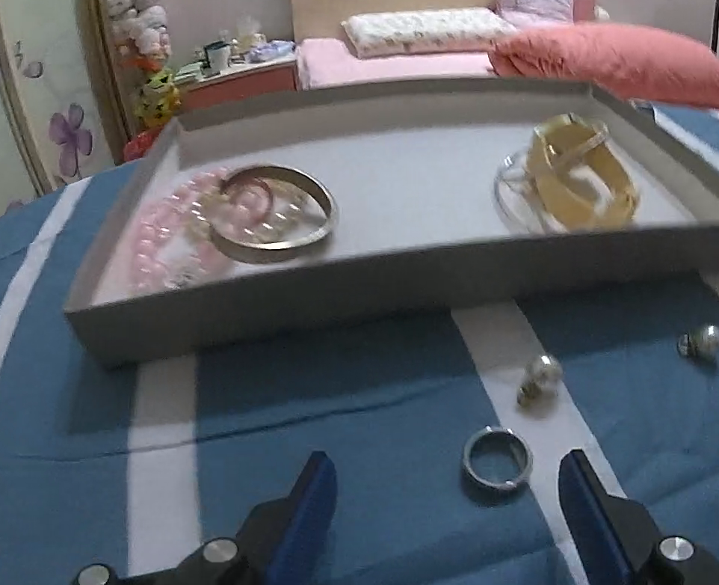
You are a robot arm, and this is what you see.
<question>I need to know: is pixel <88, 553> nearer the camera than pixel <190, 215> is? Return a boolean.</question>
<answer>true</answer>
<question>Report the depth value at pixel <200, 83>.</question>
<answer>65.1 inches</answer>
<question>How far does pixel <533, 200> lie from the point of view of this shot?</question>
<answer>9.2 inches</answer>
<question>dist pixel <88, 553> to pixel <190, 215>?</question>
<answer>7.1 inches</answer>
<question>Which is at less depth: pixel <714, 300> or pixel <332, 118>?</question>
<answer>pixel <714, 300></answer>
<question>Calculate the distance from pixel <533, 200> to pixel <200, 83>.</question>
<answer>70.8 inches</answer>
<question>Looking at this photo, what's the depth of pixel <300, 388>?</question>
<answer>6.3 inches</answer>
